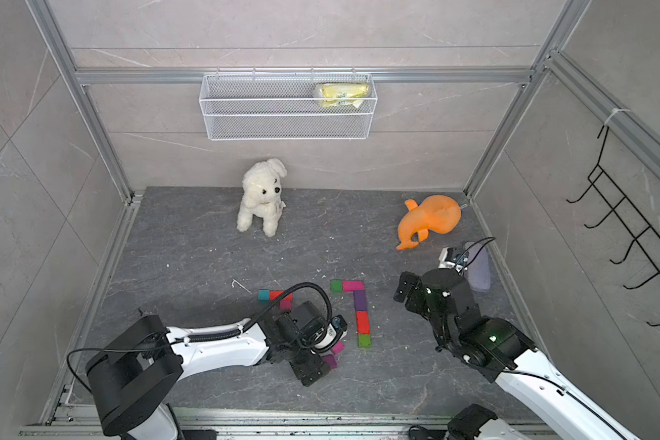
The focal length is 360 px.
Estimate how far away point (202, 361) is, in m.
0.498
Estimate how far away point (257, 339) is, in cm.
58.5
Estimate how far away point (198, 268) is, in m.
1.048
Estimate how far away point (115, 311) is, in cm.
96.0
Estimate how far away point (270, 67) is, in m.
0.931
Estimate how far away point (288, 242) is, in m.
1.097
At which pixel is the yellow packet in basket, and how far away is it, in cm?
(333, 94), 86.8 cm
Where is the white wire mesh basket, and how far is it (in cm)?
(234, 98), 93.8 cm
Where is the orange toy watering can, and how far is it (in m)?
(438, 214), 1.082 m
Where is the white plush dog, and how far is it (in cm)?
(262, 190), 98.7 cm
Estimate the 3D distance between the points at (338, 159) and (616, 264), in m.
0.719
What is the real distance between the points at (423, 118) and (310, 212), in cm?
43.9
